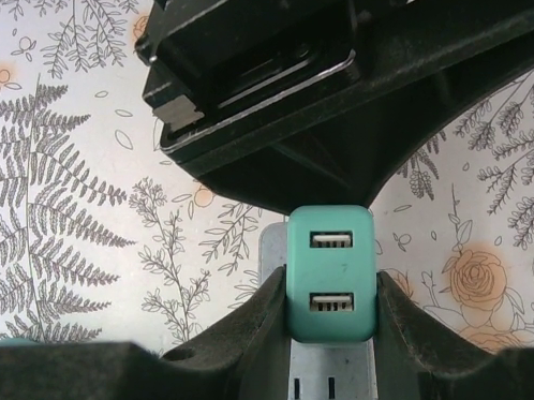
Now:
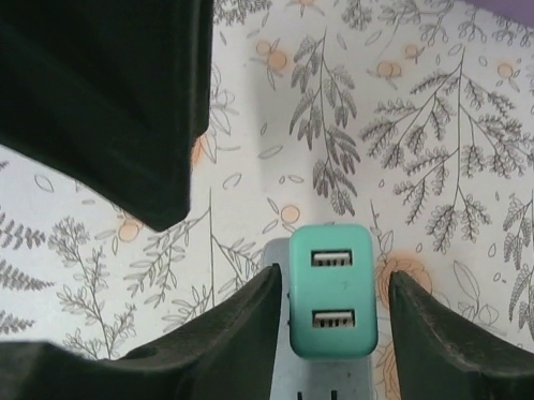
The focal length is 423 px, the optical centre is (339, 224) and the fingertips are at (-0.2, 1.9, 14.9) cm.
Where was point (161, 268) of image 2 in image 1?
[234, 237]
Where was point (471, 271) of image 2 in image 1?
out of view
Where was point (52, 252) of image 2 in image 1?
[132, 211]
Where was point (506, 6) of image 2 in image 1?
out of view
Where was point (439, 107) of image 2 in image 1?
out of view
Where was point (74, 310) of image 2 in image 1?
[153, 270]
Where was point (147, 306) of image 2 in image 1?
[220, 273]
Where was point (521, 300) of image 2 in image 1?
out of view
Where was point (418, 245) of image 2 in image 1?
[498, 237]
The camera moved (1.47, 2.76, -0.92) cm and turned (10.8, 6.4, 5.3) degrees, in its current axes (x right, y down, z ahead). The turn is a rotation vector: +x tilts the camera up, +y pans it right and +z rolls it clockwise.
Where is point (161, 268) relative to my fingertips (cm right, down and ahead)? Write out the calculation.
Match in image 1: (234, 237)
Lens distortion: small
With the camera's turn undone = (234, 237) rotated by (-10.8, -6.4, -5.3) degrees = (184, 333)
Shift in y = 333 − 268 = 65 px
Pixels from centre = 333 − 224 = 109 px
Depth = (focal length × move down − pixels from centre × move ahead) ÷ shift = (423 × 2.76 − 109 × (-0.92)) ÷ 65 = (1167.48 − (-100.28)) ÷ 65 = 1267.76 ÷ 65 = 19.5 cm
Right of the camera = (x − centre x) × depth ÷ focal length = (161 − 339) × 19.5 ÷ 423 = -8.2 cm
Down from the camera = (y − centre y) × depth ÷ focal length = (268 − 224) × 19.5 ÷ 423 = 2.0 cm
Offset = (right, down, depth) − fingertips = (-8.2, 2.0, 19.5) − (-0.2, 1.9, 14.9) = (-8.0, 0.1, 4.6) cm
Is that point where the fingertips would close? no
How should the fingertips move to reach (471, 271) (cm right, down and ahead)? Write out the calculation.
Match in image 1: out of view, so can't triangulate
Estimated depth ≈ 20.6 cm
Right of the camera = (x − centre x) × depth ÷ focal length = (471 − 339) × 20.6 ÷ 423 = 6.4 cm
Down from the camera = (y − centre y) × depth ÷ focal length = (271 − 224) × 20.6 ÷ 423 = 2.3 cm
Offset = (right, down, depth) − fingertips = (6.4, 2.3, 20.6) − (-0.2, 1.9, 14.9) = (6.6, 0.4, 5.7) cm
Is that point where the fingertips would close? no
